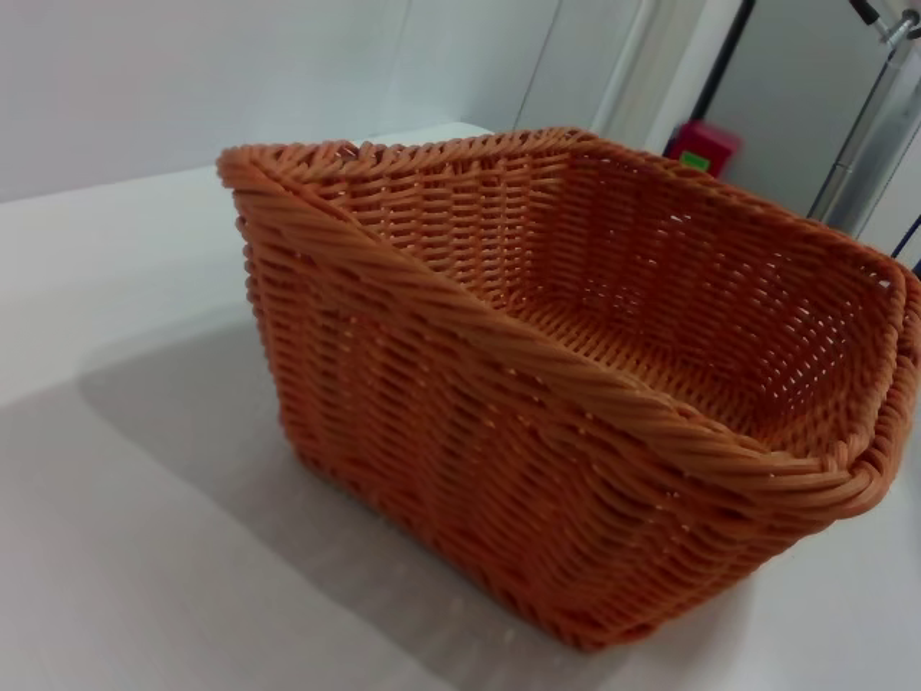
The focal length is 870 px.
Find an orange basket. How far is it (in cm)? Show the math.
Position in the image: (477, 432)
Opposite edges: (243, 239), (868, 509)
Span in the image = sqrt((868 - 243)^2 + (509 - 239)^2) = 681 px
Actual span ≈ 19.8 cm
Depth = focal length * actual span / span in the image = 870 * 19.8 / 681 = 25.3 cm
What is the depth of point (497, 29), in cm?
85.2
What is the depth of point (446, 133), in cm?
82.8
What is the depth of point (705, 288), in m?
0.493
